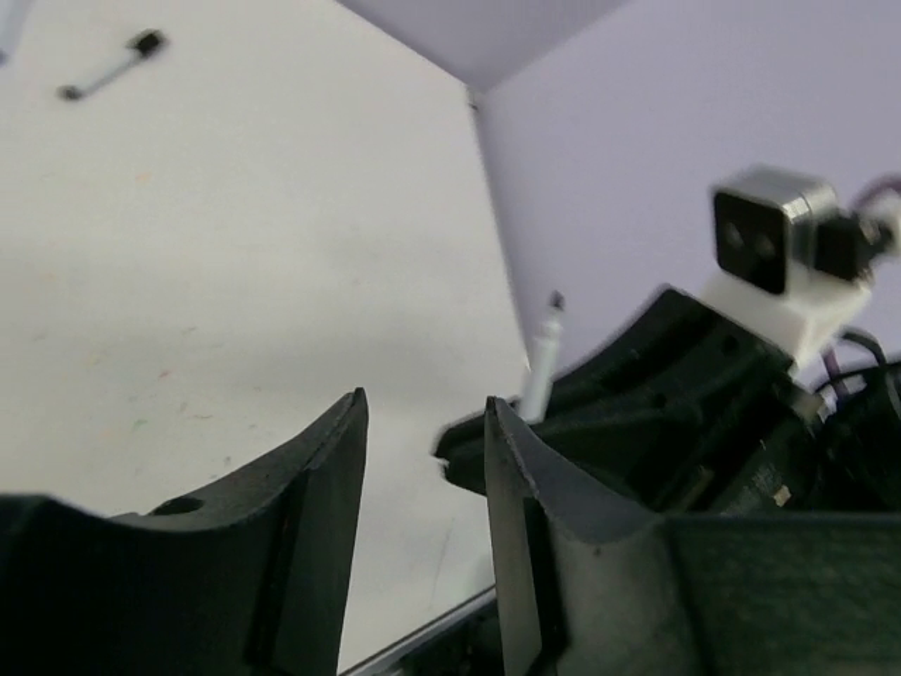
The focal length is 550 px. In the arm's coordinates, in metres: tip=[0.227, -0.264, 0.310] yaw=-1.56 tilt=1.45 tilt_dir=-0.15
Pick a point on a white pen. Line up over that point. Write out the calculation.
White pen: pixel (545, 348)
Where the gripper would land: (35, 518)
Error right in the picture ≈ 0.050 m
Error up in the picture ≈ 0.035 m
Picture right, in the arm's axes = (cos(yaw), sin(yaw)) = (cos(-1.56), sin(-1.56)) = (0.011, -1.000)
Picture up, in the arm's axes = (-sin(yaw), cos(yaw)) = (1.000, 0.011)
Move = error right * picture right + error up * picture up = 0.050 * (0.011, -1.000) + 0.035 * (1.000, 0.011) = (0.036, -0.050) m
New position = tip + move = (0.227, -0.264) + (0.036, -0.050) = (0.263, -0.314) m
Length of the move = sqrt(0.036^2 + (-0.050)^2) = 0.062 m
Lined up before moving (within 0.02 m)? 0.062 >= 0.02, so no
